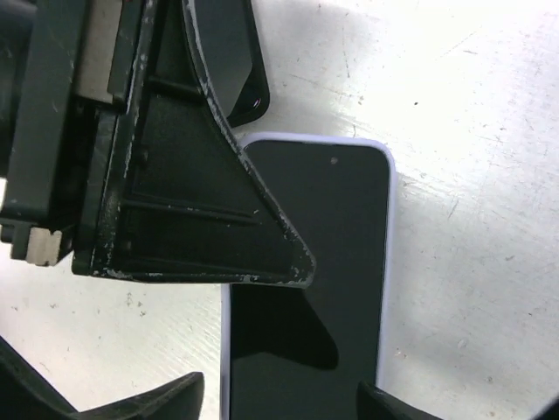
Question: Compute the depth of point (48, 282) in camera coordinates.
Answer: 11.5 in

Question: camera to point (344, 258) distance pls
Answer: 5.5 in

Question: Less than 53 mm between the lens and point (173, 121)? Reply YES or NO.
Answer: NO

